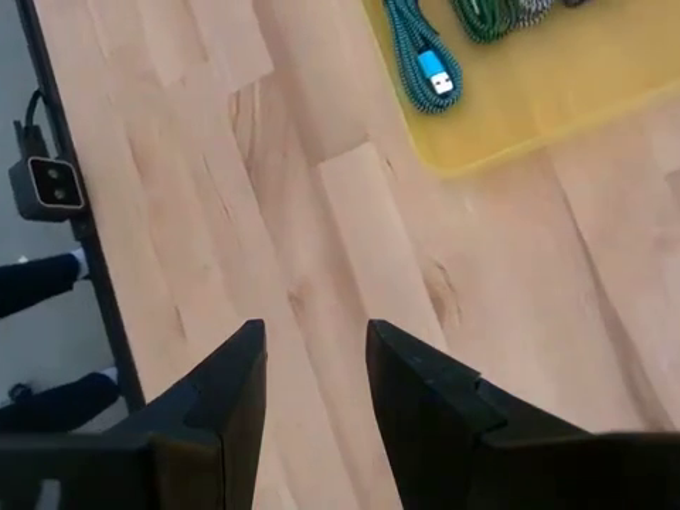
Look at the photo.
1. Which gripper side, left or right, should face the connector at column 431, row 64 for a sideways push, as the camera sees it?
right
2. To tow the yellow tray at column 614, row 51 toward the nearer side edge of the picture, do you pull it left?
no
